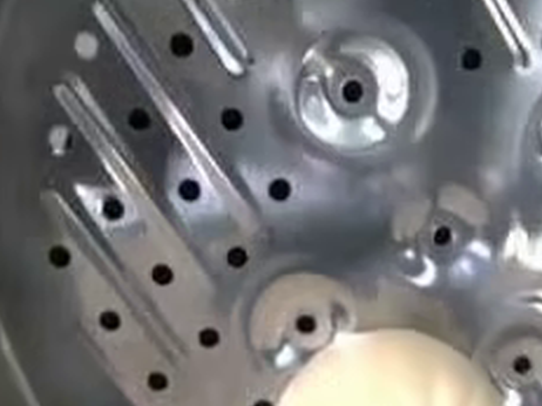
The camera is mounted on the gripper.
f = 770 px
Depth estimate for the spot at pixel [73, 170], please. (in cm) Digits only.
23.9
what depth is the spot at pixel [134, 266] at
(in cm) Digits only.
24.4
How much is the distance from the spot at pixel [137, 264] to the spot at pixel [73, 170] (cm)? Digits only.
3.4
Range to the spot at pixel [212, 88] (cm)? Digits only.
23.4
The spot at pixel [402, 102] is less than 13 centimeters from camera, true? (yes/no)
No
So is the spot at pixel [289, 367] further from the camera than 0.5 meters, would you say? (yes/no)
No
